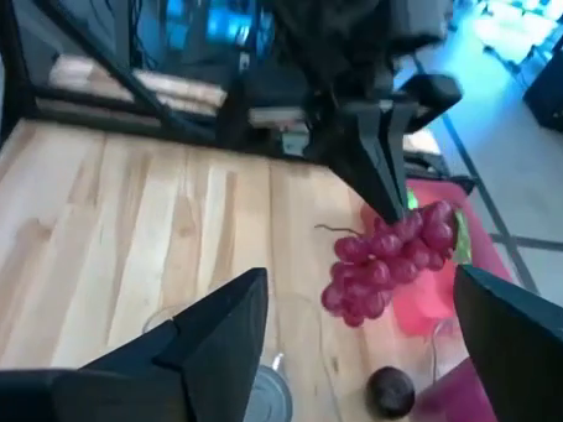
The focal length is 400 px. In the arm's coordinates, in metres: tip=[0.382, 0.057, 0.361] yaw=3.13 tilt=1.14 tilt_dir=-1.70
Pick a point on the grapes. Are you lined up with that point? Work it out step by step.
Grapes: at (390, 259)
Where the gripper would land if it went straight down: below the picture
Gap right in the picture ≈ 0.056 m
Gap up in the picture ≈ 0.102 m
Picture right, in the arm's axes = (cos(yaw), sin(yaw)) = (cos(3.13), sin(3.13)) = (-1.000, 0.012)
Picture up, in the arm's axes = (-sin(yaw), cos(yaw)) = (-0.012, -1.000)
Move = gap right × picture right + gap up × picture up = 0.056 × (-1.000, 0.012) + 0.102 × (-0.012, -1.000) = (-0.057, -0.101) m
Goal = tip + move = (0.382, 0.057) + (-0.057, -0.101) = (0.325, -0.044) m
Length of the move = √((-0.057)² + (-0.101)²) = 0.116 m
Lined up (within 0.02 m)? 0.116 ≥ 0.02, so no
